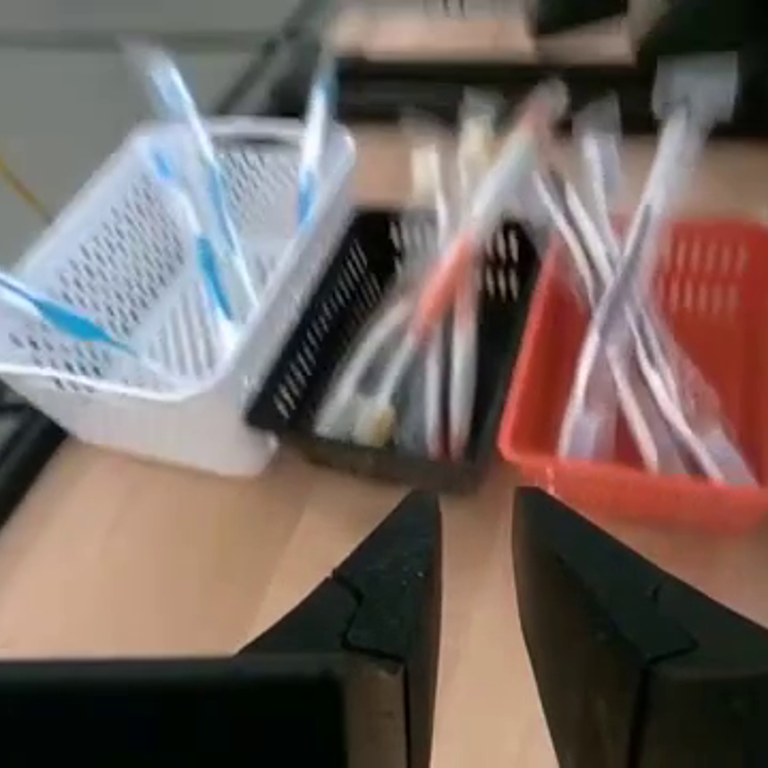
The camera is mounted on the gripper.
### you're the gripper. is the white basket located at [146, 278] less than 30 cm from your fingertips? Return a boolean.
False

### Does the orange bin located at [668, 361] lie left or right of the jaws?
Right.

### how far in front of the tool tip is the orange bin located at [668, 361], along the approach
Measure in cm.
19.4 cm.

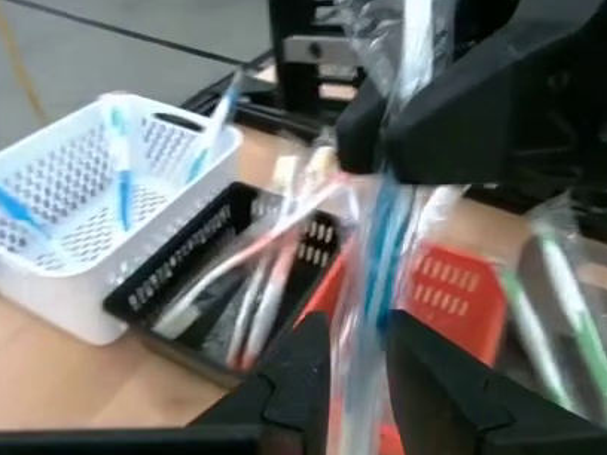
### you're the gripper. is the black tray located at [225, 292] less than 40 cm from your fingertips? Return a boolean.
True

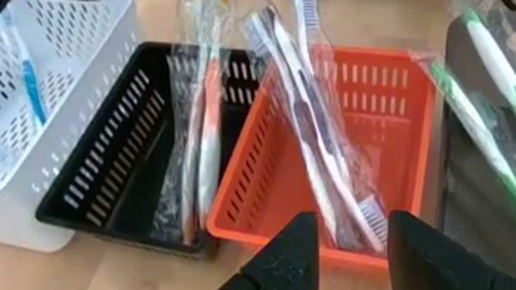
### you're the gripper. is the orange bin located at [407, 95] less than 10 cm from your fingertips? Return a boolean.
False

